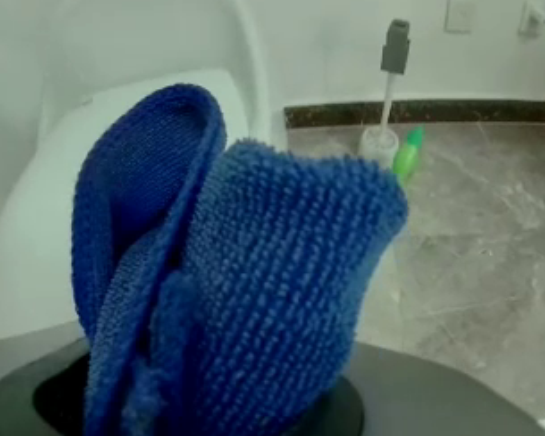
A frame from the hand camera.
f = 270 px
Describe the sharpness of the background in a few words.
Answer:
Slightly blurry and soft
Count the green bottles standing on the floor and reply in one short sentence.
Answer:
There is one green bottle on the floor.
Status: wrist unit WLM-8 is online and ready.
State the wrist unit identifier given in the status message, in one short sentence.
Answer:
The wrist unit identifier is WLM-8.
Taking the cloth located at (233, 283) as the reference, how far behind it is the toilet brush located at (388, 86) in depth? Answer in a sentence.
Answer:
That's about 54.9 centimeters.
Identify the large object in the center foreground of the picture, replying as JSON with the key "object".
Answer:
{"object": "blue cloth"}
